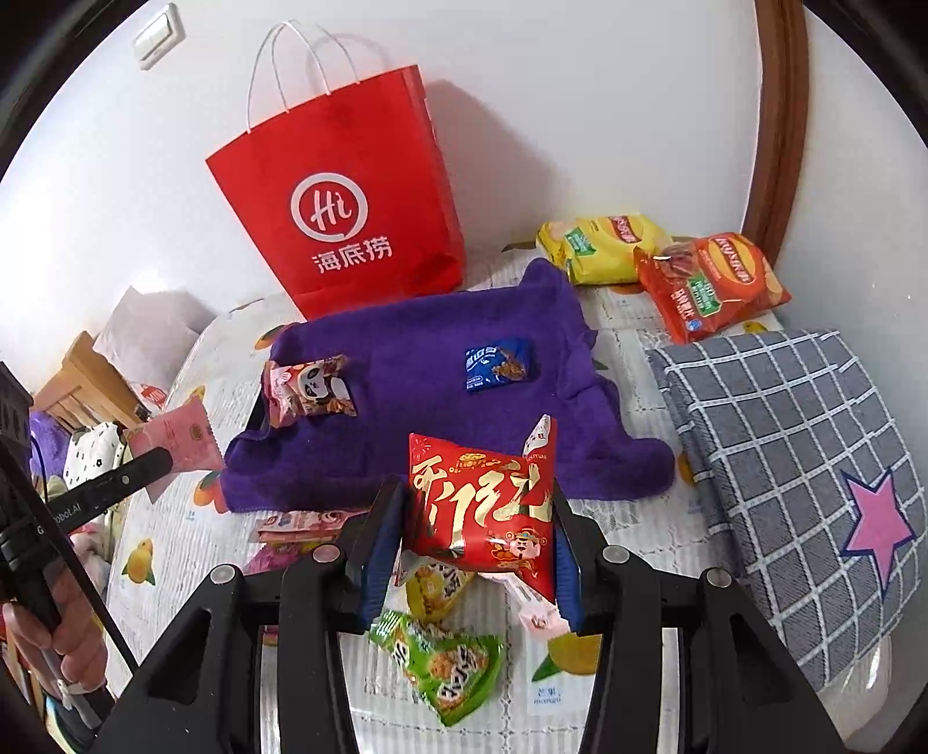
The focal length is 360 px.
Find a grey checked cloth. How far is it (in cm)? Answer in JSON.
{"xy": [778, 417], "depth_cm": 21.6}
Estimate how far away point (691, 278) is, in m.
0.294
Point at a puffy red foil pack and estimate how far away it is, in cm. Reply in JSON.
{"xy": [478, 511], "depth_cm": 9.0}
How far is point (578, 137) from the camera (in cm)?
34.6
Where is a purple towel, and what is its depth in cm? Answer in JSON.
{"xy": [404, 375], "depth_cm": 34.6}
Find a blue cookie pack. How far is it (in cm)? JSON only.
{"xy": [500, 362], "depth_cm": 31.4}
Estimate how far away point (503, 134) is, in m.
0.350
